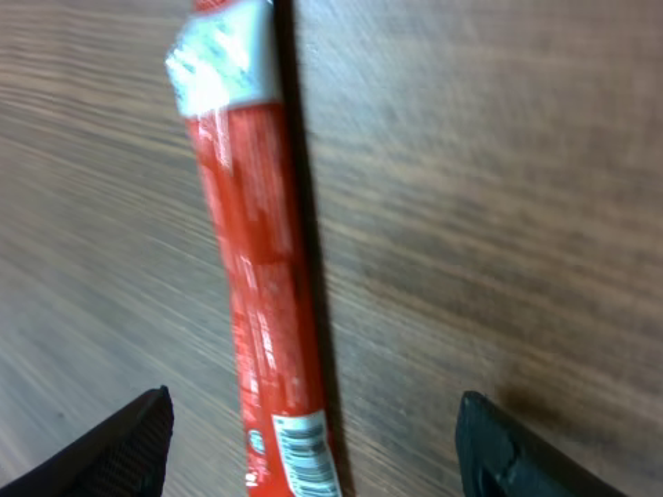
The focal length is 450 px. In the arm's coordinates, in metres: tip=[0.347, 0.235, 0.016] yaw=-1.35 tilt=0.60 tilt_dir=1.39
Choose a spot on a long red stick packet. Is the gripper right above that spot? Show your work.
Long red stick packet: at (224, 55)
Spot straight below the gripper: (368, 362)
Error right in the picture: about -0.035 m
Error up in the picture: about 0.077 m
Picture right, in the arm's axes = (cos(yaw), sin(yaw)) = (cos(-1.35), sin(-1.35)) = (0.219, -0.976)
Picture up, in the arm's axes = (-sin(yaw), cos(yaw)) = (0.976, 0.219)
Move = error right * picture right + error up * picture up = -0.035 * (0.219, -0.976) + 0.077 * (0.976, 0.219) = (0.067, 0.051) m
Goal = tip + move = (0.347, 0.235) + (0.067, 0.051) = (0.414, 0.286) m
Length of the move = sqrt(0.067^2 + 0.051^2) = 0.084 m
Lined up (within 0.02 m)? 0.084 >= 0.02, so no
